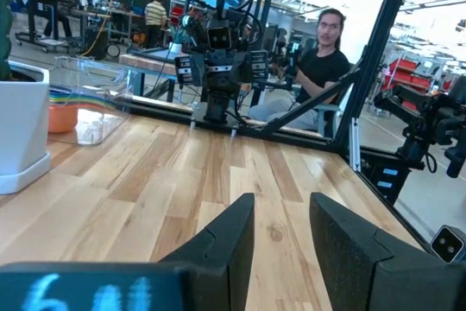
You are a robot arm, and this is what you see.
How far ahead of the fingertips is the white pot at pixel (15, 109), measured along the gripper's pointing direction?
0.213 m
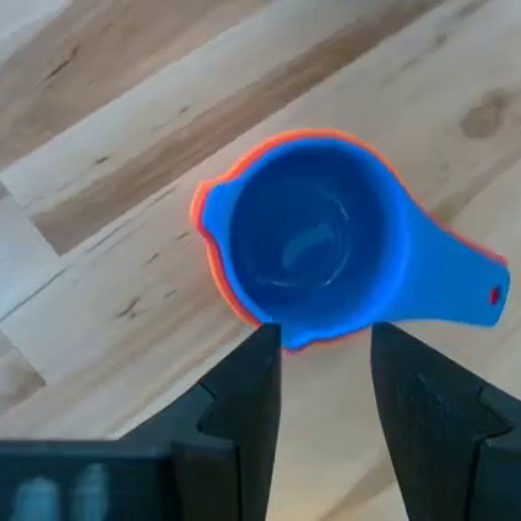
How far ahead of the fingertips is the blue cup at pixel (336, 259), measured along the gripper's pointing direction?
0.107 m
